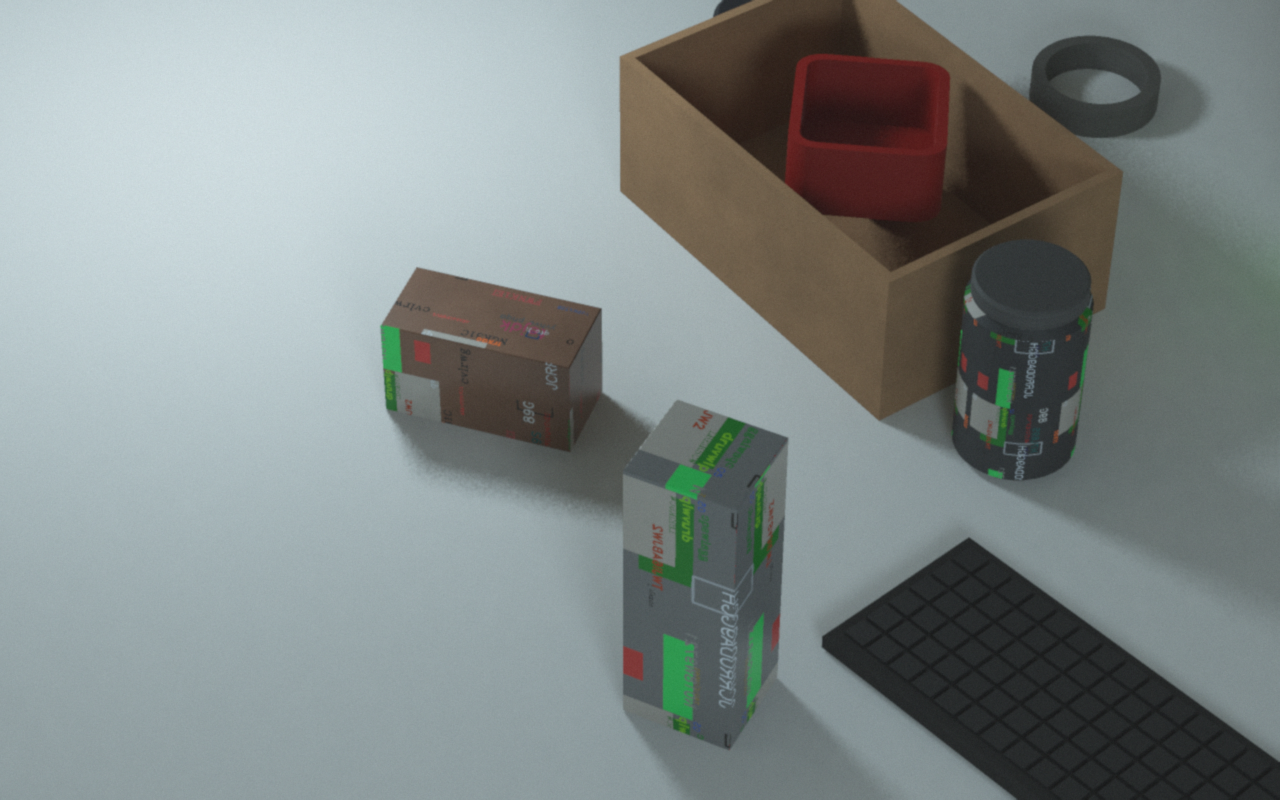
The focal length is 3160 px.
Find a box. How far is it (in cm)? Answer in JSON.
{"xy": [492, 358], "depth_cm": 204.4}
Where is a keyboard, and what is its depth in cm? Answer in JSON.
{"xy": [1040, 692], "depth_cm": 189.8}
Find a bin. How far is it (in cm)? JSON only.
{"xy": [869, 136], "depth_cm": 221.6}
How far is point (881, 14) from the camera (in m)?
2.262
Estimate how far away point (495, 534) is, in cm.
202.1
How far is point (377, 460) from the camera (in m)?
2.072
